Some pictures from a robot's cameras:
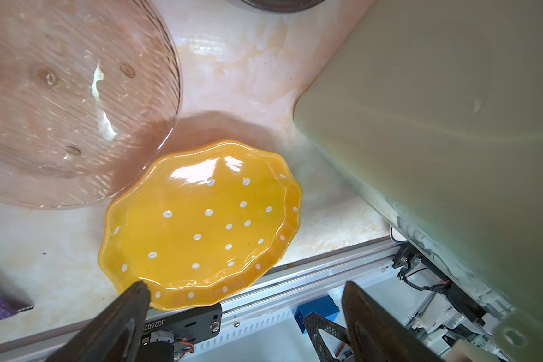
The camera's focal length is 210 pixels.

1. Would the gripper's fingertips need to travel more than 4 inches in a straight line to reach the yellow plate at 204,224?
Yes
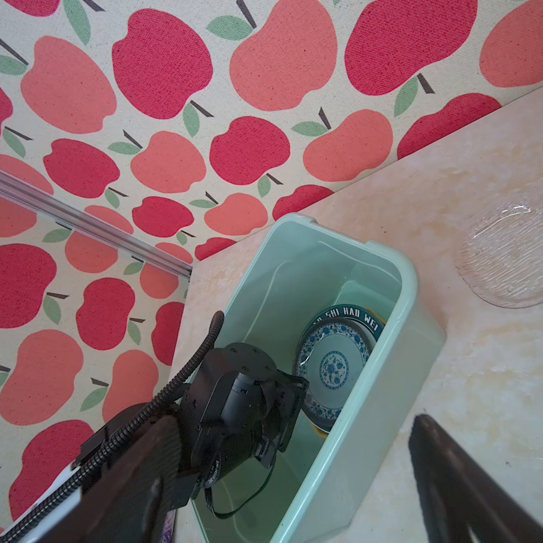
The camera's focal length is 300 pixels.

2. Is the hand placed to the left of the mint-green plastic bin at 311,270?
Yes
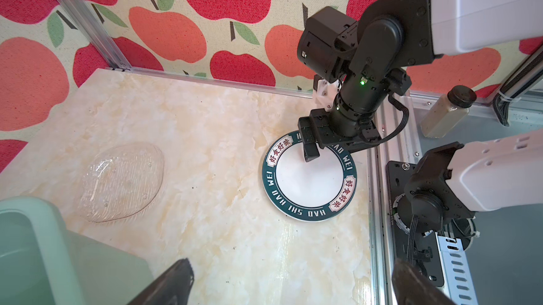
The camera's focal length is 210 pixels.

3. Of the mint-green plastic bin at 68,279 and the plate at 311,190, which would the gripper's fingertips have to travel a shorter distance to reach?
The mint-green plastic bin
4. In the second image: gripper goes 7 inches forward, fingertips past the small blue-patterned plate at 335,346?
No
